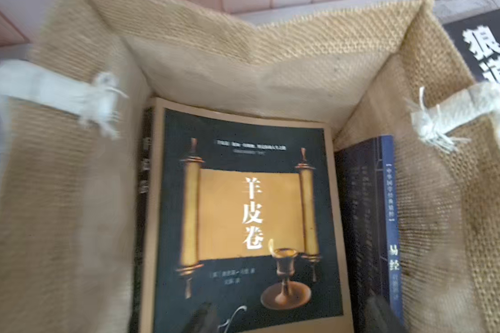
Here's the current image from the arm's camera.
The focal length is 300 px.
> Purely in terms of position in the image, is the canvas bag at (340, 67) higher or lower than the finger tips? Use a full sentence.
The canvas bag at (340, 67) is higher in the image.
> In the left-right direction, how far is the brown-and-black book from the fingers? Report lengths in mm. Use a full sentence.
Compared with the fingertips, the brown-and-black book sits off to the side by 34 millimetres left.
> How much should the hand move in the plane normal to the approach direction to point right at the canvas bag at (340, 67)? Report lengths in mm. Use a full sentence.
The alignment correction needed for the canvas bag at (340, 67) in the gripper's frame is 29 millimetres right and 42 millimetres up.
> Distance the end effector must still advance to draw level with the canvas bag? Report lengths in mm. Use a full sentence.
The gripper's remaining advance to be level with the canvas bag is 119 millimetres.
